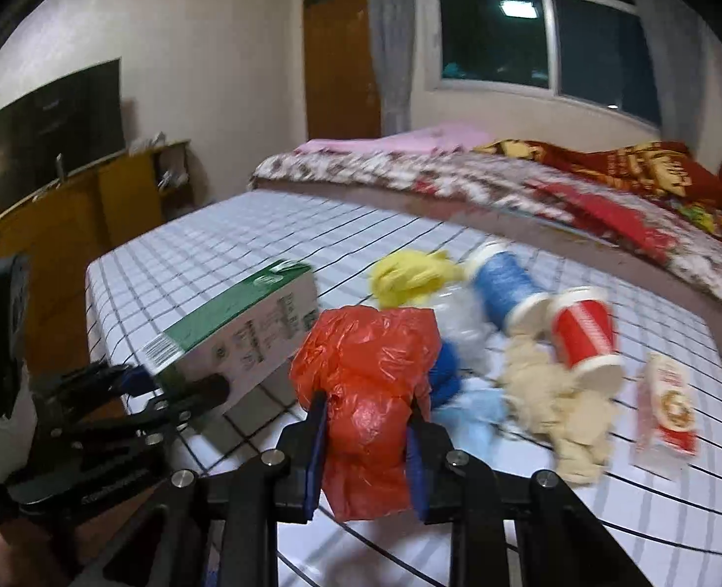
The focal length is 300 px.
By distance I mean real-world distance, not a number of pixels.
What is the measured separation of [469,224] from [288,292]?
1.542ft

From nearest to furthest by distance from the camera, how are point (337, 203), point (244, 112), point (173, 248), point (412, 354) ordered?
point (412, 354) → point (173, 248) → point (337, 203) → point (244, 112)

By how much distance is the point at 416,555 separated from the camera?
0.364 ft

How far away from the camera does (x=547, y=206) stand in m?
0.466

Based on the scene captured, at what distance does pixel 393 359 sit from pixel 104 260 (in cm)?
70.6

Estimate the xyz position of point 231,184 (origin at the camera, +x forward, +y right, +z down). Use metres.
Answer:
(2.199, -1.044, -0.907)

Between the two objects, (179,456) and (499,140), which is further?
(499,140)

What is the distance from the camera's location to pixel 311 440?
82 mm

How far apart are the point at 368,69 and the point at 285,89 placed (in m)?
0.852

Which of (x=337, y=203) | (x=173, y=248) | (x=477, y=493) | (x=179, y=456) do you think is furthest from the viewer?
(x=337, y=203)

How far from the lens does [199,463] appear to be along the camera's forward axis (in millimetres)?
160

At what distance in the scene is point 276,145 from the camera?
95.75 inches

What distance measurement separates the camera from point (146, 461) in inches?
3.08

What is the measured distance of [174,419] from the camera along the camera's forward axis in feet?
0.376

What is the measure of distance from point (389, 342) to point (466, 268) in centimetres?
19.6

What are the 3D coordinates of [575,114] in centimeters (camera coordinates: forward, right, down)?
(125.6, 129.1, -113.5)

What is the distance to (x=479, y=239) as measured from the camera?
47.4 centimetres

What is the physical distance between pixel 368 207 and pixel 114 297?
51.0 centimetres

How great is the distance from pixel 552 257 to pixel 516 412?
1.147 ft

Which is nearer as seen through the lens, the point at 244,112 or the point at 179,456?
the point at 179,456

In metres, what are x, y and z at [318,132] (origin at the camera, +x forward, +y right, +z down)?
(2.395, -0.367, -1.425)

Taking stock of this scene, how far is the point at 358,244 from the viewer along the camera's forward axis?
1.509ft

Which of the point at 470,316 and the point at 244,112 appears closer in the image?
the point at 470,316
